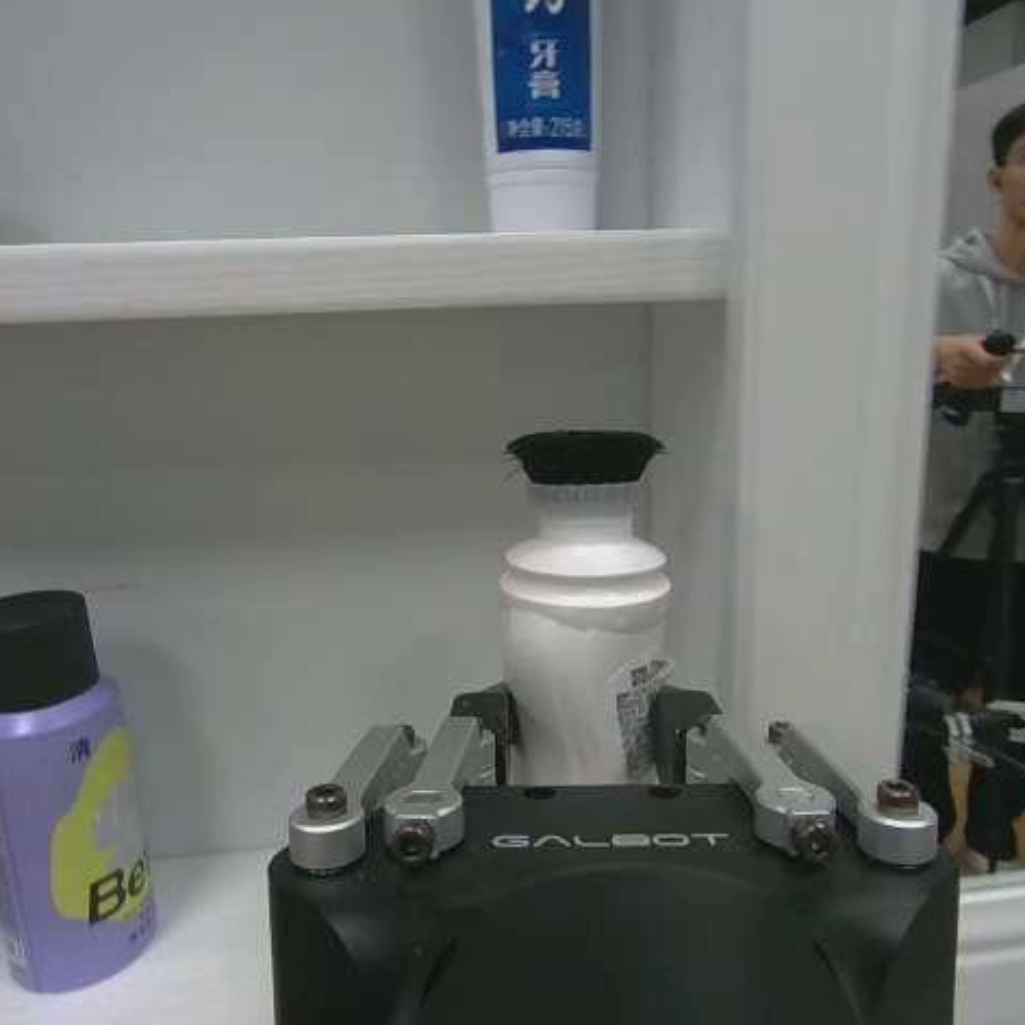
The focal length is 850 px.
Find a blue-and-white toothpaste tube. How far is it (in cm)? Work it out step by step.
Position in the image: (539, 103)
Endpoints: (487, 108), (594, 105)
Span in the image = sqrt((594 - 487)^2 + (108 - 105)^2) = 107 px
Real span ≈ 2.9 cm
Distance = focal length * real span / span in the image = 850 * 2.9 / 107 = 23.0 cm
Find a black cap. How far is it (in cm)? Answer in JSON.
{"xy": [29, 652], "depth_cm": 22.8}
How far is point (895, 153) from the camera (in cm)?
18.8
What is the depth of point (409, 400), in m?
0.28
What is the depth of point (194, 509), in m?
0.29
